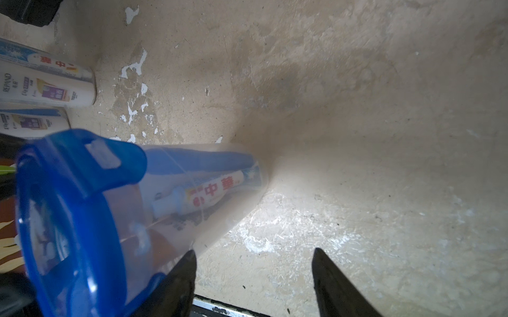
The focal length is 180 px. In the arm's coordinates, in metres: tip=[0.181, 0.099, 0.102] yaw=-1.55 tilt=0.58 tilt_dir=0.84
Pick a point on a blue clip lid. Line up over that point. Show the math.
Blue clip lid: at (73, 164)
Where the gripper would land: (294, 204)
Error right in the image ≈ -0.047 m
Error up in the image ≈ 0.050 m
Image right, in the arm's axes = (cos(yaw), sin(yaw)) = (cos(-1.55), sin(-1.55)) = (0.021, -1.000)
Image up, in the arm's axes = (-sin(yaw), cos(yaw)) = (1.000, 0.021)
Move = error right × image right + error up × image up = -0.047 × (0.021, -1.000) + 0.050 × (1.000, 0.021) = (0.049, 0.048) m
Goal = tip + move = (0.181, 0.099) + (0.049, 0.048) = (0.230, 0.147) m
Distance to move = √(0.049² + 0.048²) = 0.069 m
Lined up before the move (within 0.02 m)? 0.069 ≥ 0.02, so no
